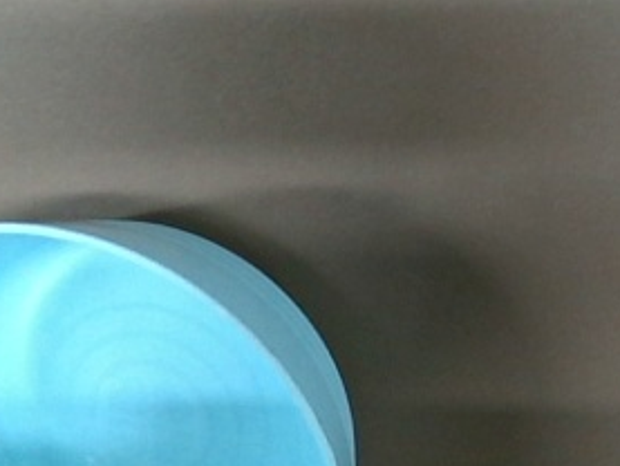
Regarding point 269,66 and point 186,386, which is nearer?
point 269,66

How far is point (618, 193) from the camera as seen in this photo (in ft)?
0.555

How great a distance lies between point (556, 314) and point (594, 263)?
0.046ft

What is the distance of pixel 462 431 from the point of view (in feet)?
0.638

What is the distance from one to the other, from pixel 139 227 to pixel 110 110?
2.6 cm

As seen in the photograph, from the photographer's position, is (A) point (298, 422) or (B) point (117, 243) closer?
(B) point (117, 243)

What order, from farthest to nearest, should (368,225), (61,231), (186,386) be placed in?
(186,386) → (368,225) → (61,231)

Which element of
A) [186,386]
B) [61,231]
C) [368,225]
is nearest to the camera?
[61,231]

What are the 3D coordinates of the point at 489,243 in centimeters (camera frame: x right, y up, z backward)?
(3.8, -0.2, -18.0)

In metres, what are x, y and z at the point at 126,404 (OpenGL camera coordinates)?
(-0.044, -0.041, -0.215)

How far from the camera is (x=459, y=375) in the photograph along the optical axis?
191mm

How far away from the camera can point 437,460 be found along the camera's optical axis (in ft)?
0.651

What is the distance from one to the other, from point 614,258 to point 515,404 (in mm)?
40

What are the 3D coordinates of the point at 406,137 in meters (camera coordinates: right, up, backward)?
(0.020, 0.020, -0.179)

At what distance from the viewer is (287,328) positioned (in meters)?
0.176

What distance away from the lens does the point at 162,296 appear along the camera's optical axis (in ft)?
0.670

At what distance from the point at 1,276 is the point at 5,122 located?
0.034m

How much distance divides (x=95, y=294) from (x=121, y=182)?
28 millimetres

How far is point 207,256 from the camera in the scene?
0.183 m

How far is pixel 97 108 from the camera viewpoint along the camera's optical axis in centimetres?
19.3

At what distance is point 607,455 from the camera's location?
0.608ft

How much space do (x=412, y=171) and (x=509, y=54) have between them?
0.102 feet
